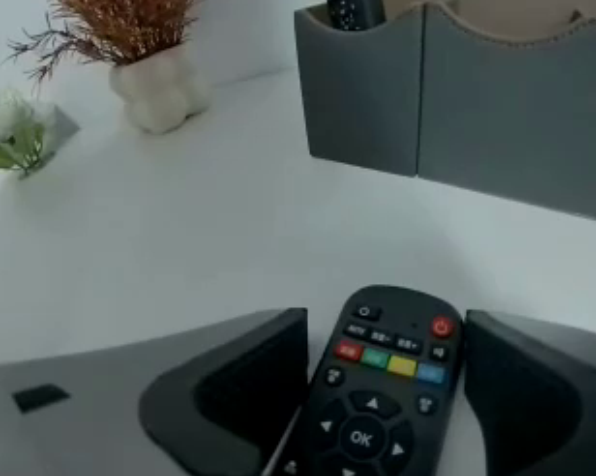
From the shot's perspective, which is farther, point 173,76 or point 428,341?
point 173,76

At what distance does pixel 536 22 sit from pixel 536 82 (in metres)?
0.055

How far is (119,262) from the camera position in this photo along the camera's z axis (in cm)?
18.6

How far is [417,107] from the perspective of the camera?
5.37 inches

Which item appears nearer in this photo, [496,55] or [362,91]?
[496,55]

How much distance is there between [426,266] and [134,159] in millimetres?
293

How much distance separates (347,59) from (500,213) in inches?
4.83

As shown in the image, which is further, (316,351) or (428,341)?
(316,351)

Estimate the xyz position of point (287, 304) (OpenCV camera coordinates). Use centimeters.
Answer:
(-0.5, 3.0, 13.5)

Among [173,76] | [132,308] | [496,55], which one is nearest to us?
[496,55]

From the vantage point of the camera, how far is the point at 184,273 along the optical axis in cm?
16.5

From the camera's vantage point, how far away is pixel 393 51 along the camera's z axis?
0.410ft

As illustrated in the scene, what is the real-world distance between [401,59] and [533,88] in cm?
6.9

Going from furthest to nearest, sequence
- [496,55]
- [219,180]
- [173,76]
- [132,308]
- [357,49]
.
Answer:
[173,76], [219,180], [132,308], [357,49], [496,55]

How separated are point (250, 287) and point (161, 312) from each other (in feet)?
0.157

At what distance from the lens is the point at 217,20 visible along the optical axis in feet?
1.077

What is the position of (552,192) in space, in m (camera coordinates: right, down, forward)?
(0.129, -0.018, 0.114)

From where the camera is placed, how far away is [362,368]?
0.101m

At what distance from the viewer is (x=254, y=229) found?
0.175 meters

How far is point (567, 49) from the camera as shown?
0.233ft

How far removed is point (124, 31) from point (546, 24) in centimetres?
34.7

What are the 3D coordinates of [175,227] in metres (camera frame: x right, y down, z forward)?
(-0.080, -0.005, 0.195)

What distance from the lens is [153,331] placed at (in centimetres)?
14.4
